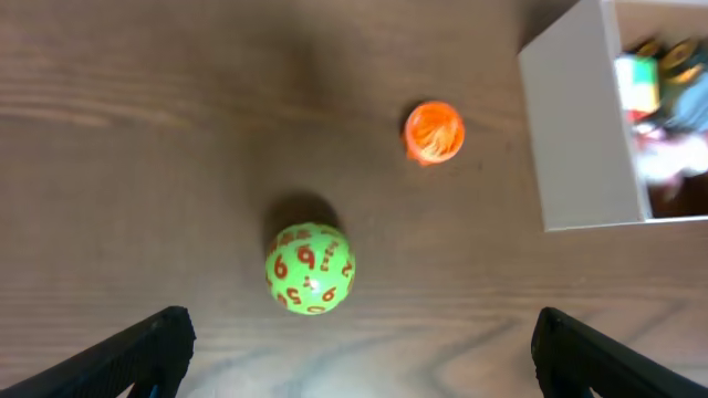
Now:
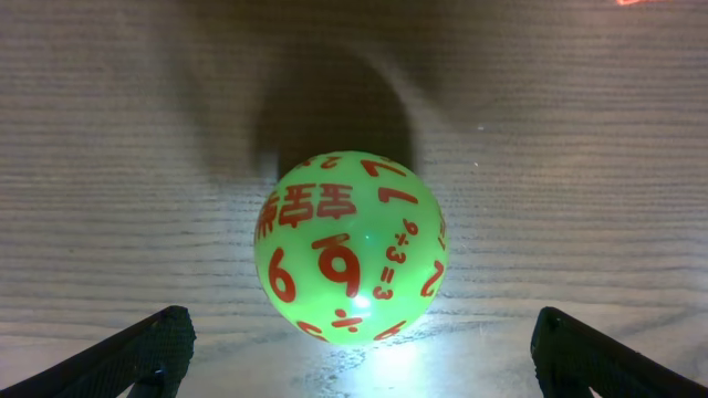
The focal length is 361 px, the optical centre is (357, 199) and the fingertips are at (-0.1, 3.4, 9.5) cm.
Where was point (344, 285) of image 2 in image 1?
[308, 264]
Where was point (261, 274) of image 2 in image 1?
[269, 270]
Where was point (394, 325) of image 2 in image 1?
[331, 288]
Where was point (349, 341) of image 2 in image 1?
[311, 297]
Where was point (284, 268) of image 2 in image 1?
[282, 261]
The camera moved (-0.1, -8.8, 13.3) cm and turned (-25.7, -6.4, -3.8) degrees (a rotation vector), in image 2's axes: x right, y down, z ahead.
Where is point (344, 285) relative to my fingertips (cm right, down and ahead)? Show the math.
Same point in image 1: (308, 264)
Lens distortion: small
Corrected for the turn = (308, 264) rotated by (25.7, 6.4, 3.8) degrees = (350, 97)
Disparity in y = 97 - 285 = -188 px
Pixels from centre = 97 - 199 = -102 px
Depth = (focal length * move down - pixels from centre * move ahead) / disparity = (361 * (-8.8) - (-102) * 13.3) / (-188) = (-3176.8 - (-1356.6)) / (-188) = -1820.2 / (-188) = 9.7 cm
Right of the camera = (x - centre x) * depth / focal length = (344 - 357) * 9.7 / 361 = -0.3 cm
Down from the camera = (y - centre y) * depth / focal length = (285 - 199) * 9.7 / 361 = 2.3 cm
Offset = (right, down, depth) - fingertips = (-0.3, 2.3, 9.7) - (-0.1, 3.4, 9.5) = (-0.2, -1.1, 0.2) cm
Between the fingers? maybe
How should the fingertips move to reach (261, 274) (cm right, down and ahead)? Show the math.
Same point in image 1: (269, 270)
Lens distortion: small
Corrected for the turn = (269, 270) rotated by (25.7, 6.4, 3.8) degrees = (311, 101)
Disparity in y = 101 - 274 = -173 px
Pixels from centre = 101 - 199 = -98 px
Depth = (focal length * move down - pixels from centre * move ahead) / disparity = (361 * (-8.8) - (-98) * 13.3) / (-173) = (-3176.8 - (-1303.4)) / (-173) = -1873.4 / (-173) = 10.8 cm
Right of the camera = (x - centre x) * depth / focal length = (261 - 357) * 10.8 / 361 = -2.9 cm
Down from the camera = (y - centre y) * depth / focal length = (274 - 199) * 10.8 / 361 = 2.2 cm
Offset = (right, down, depth) - fingertips = (-2.9, 2.2, 10.8) - (-0.1, 3.4, 9.5) = (-2.8, -1.2, 1.3) cm
Between the fingers? no
